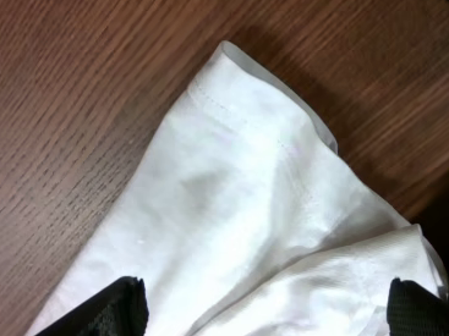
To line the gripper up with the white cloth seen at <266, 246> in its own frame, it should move 0.1 cm left and 4.3 cm down.
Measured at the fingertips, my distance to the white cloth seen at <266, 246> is 8.6 cm.
